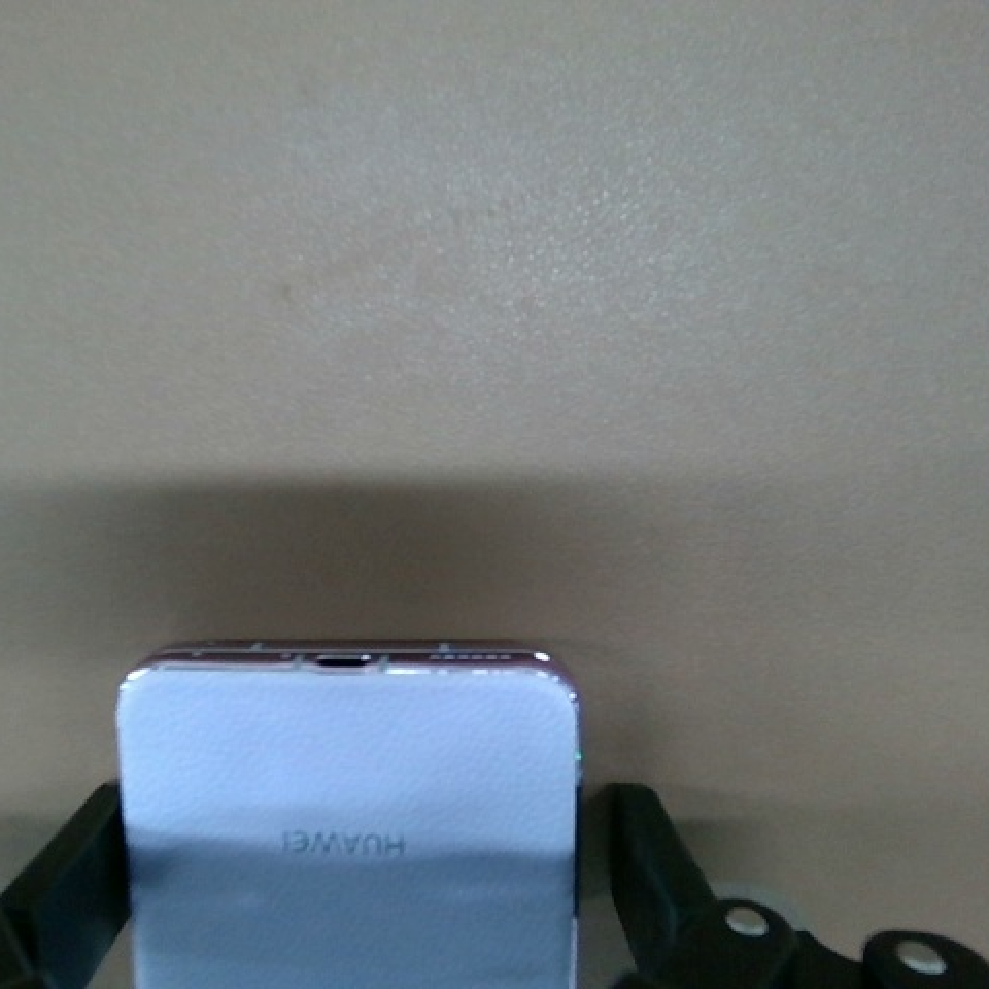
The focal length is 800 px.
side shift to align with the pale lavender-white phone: left: 2 mm
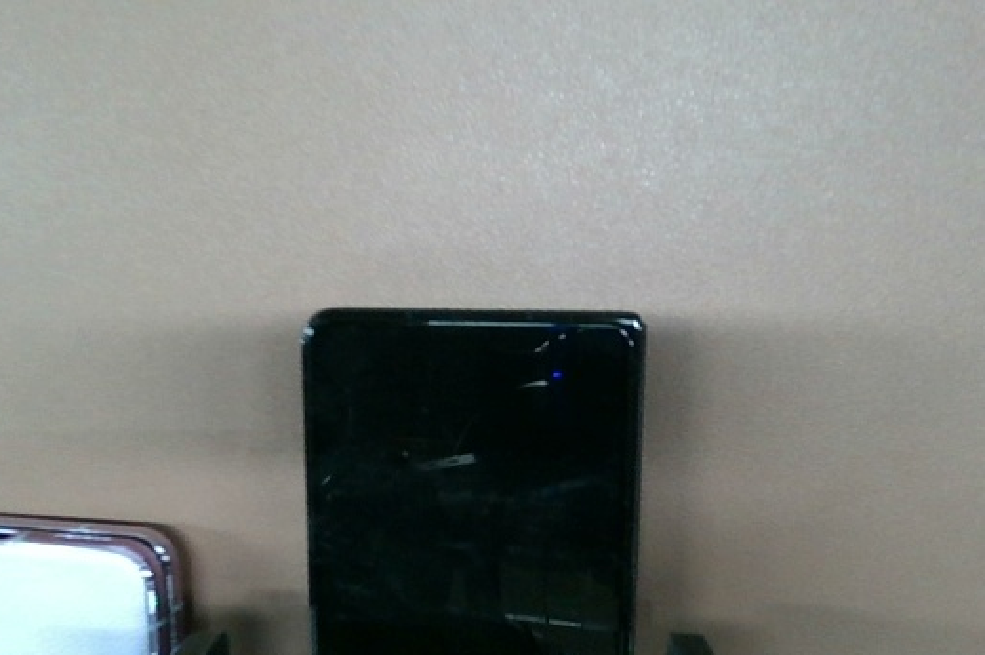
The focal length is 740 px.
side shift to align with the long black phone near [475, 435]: right: 6 mm
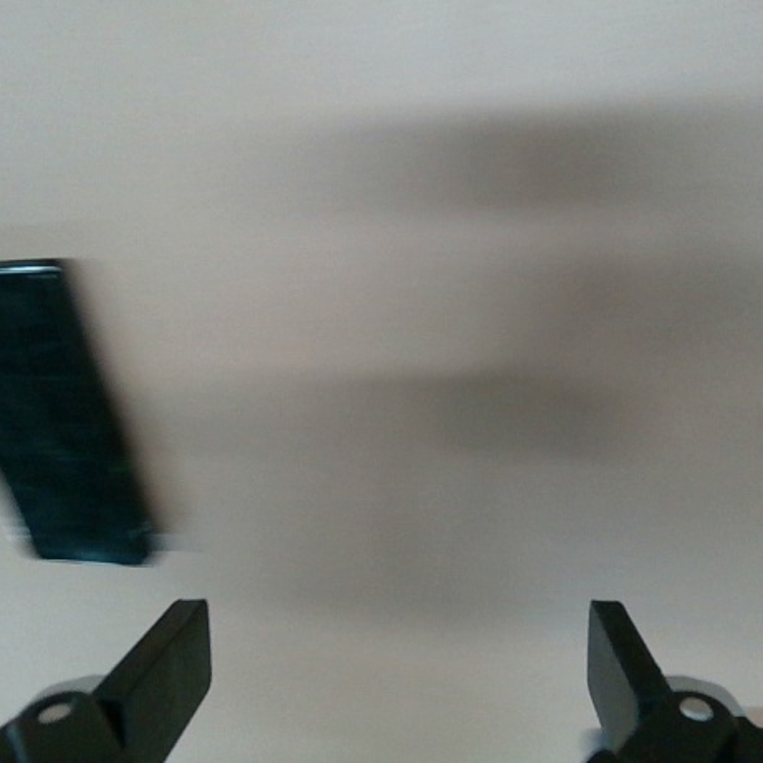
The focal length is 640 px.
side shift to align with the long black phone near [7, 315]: left: 175 mm
